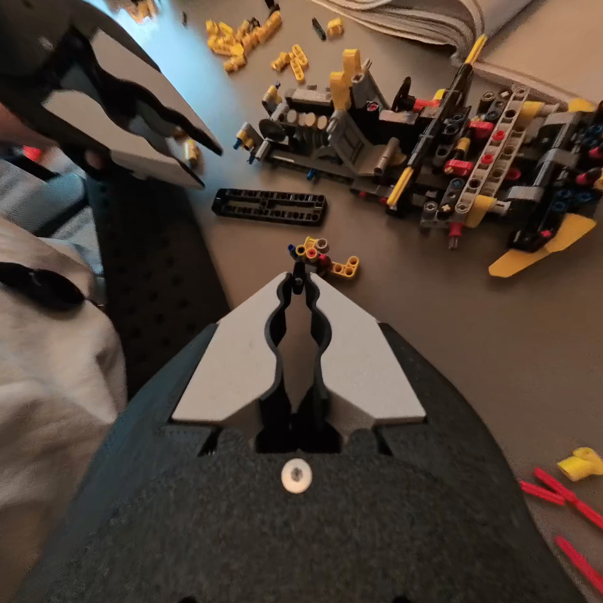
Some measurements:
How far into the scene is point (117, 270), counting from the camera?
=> about 22.5 cm
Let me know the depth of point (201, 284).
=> about 19.9 cm
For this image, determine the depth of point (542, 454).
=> about 12.4 cm
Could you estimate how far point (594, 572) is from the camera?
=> about 10.6 cm
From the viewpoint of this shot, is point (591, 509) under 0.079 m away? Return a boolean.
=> false
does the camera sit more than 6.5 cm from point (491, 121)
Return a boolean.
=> true
